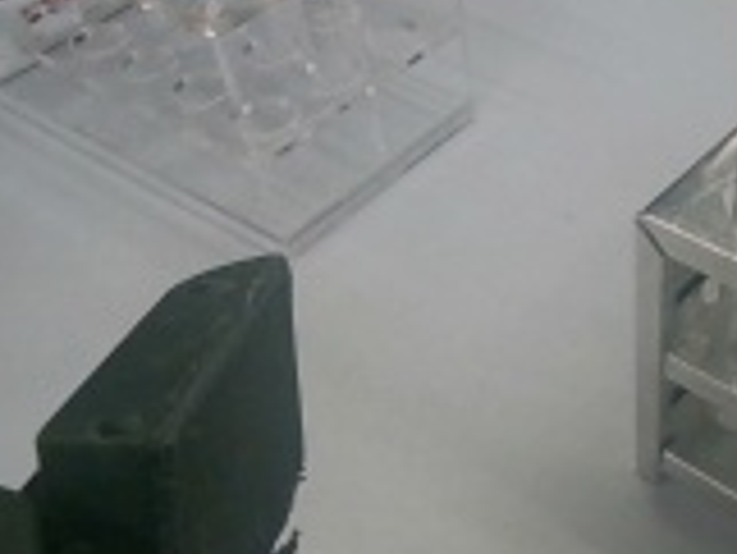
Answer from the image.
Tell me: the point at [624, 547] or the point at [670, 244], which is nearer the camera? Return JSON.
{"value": "point at [670, 244]"}
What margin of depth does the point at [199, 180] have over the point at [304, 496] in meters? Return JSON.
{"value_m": 0.085}
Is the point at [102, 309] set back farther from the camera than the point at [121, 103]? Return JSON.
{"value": false}
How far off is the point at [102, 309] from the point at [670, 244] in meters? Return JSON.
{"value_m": 0.167}
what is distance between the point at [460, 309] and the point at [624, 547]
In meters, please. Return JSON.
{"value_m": 0.080}
